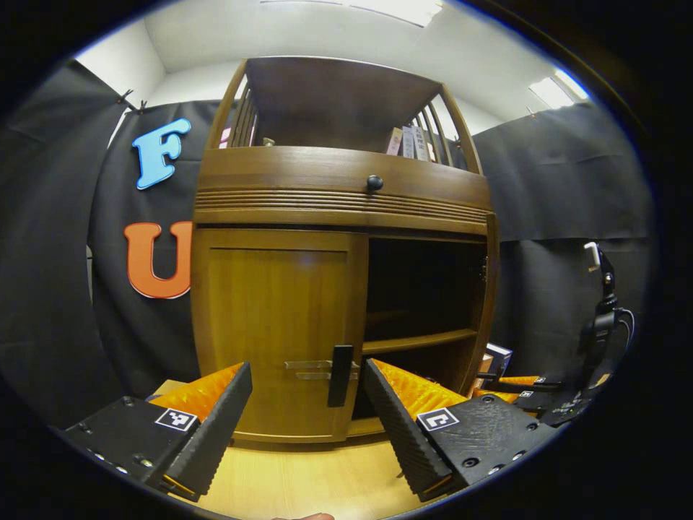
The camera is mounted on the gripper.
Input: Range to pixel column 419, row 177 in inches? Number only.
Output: 14.8
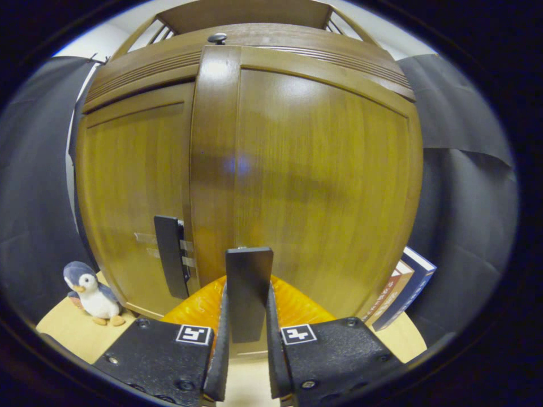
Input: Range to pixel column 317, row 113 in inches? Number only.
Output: 6.0
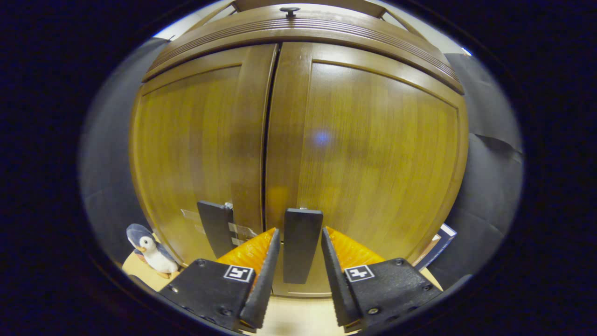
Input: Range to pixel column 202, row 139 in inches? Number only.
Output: 4.9
